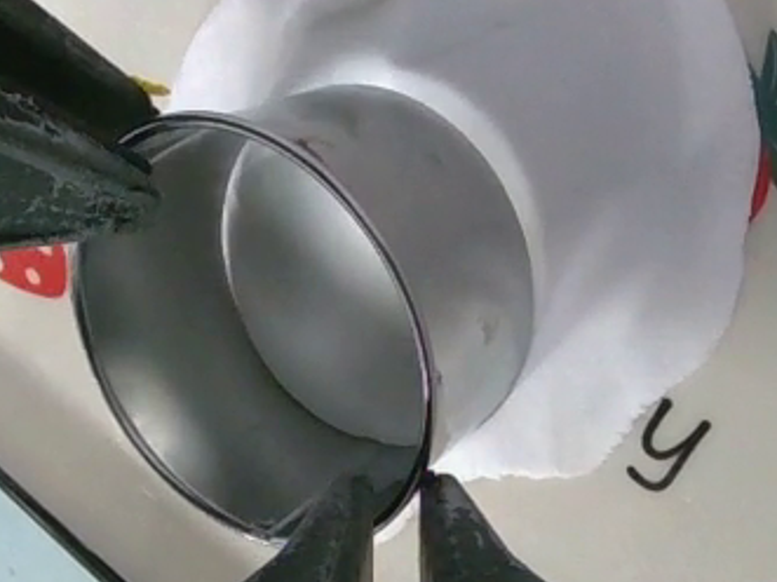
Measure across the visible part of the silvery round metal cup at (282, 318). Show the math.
Actual size ≈ 7.5 cm
Edge pixels: (88, 352), (532, 275)
Size in pixels = √((532 − 88)² + (352 − 275)²) = 451 px
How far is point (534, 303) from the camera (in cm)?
16.1
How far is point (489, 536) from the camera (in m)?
0.116
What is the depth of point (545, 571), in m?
0.181
